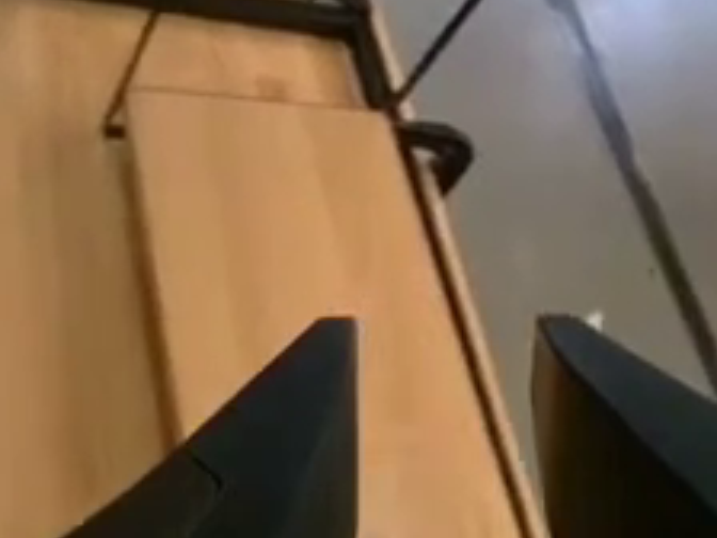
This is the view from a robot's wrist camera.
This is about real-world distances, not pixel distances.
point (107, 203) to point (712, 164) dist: 2.28 meters
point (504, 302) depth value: 2.07 meters
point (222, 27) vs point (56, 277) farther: Point (222, 27)
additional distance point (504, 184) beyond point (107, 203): 1.59 meters
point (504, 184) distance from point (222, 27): 1.52 meters
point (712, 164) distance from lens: 2.67 meters
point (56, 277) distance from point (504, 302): 1.51 meters
